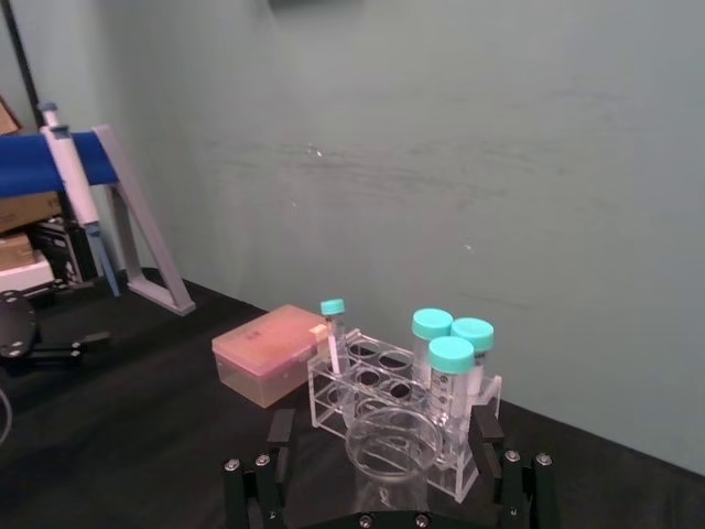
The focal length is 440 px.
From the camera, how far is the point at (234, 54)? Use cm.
Relative to the camera, the point at (234, 54) sits at a depth of 92.7 centimeters.
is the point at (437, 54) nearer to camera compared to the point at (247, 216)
yep
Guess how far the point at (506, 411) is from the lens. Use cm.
The photo places the point at (506, 411) at a depth of 43.8 centimeters.
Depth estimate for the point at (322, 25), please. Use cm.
From the lens, the point at (322, 25) is about 77.2 centimeters away.
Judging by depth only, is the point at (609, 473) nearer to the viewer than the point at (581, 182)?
yep
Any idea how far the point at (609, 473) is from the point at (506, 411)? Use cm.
The real-world distance between the point at (609, 473) and the point at (506, 411) is approximately 10.1 centimeters.
